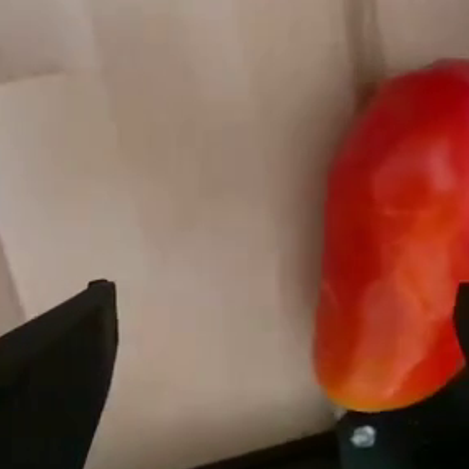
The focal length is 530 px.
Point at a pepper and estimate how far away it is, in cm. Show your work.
Location: (422, 232)
Edges: (411, 403), (434, 65)
Apparent span = sqrt((434 - 411)**2 + (403 - 65)**2) = 339 px
True span ~ 10.5 cm
Distance = focal length * true span / apparent span = 530 * 10.5 / 339 = 16.4 cm
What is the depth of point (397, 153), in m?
0.151
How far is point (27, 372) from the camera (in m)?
0.068
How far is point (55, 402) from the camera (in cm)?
7.6
